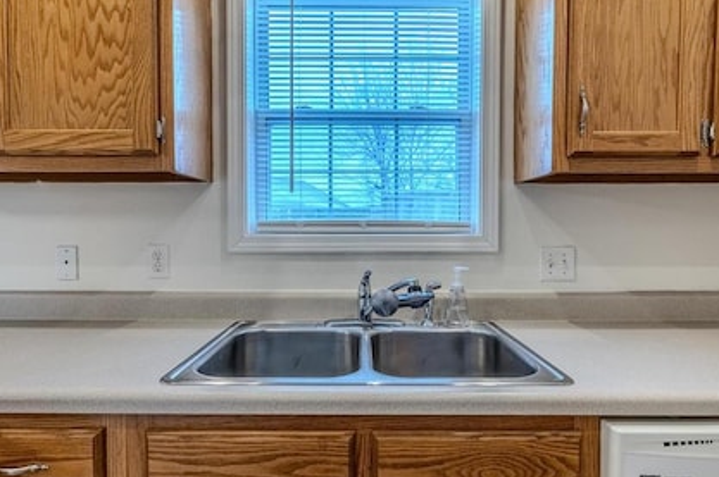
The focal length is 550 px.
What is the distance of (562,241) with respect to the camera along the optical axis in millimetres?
1823

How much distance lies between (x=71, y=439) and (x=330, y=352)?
778 mm

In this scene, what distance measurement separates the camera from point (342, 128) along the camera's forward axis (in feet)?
6.21

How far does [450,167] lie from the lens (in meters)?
1.88

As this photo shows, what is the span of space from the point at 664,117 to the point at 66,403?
5.08ft

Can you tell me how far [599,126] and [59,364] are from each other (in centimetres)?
144

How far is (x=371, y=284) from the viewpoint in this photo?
1816 mm

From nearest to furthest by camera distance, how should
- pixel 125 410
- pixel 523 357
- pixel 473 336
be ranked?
pixel 125 410
pixel 523 357
pixel 473 336

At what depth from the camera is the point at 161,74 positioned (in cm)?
144

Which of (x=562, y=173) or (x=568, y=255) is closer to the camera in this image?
(x=562, y=173)

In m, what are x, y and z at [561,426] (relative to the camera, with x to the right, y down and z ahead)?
(0.39, 0.37, 1.08)

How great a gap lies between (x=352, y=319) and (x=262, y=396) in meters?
0.70

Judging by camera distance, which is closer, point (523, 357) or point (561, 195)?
point (523, 357)

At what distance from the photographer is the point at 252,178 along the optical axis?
6.07ft

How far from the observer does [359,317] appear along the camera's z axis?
1.71m

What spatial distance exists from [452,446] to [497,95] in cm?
118

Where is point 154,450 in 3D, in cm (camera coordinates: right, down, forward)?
(-40, 41, 107)

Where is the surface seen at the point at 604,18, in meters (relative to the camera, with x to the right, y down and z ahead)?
(0.63, -0.57, 1.43)

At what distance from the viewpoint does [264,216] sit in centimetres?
186

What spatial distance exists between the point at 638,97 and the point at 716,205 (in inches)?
24.8

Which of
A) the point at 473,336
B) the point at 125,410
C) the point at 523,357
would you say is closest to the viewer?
the point at 125,410

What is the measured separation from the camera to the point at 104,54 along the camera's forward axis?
141 cm
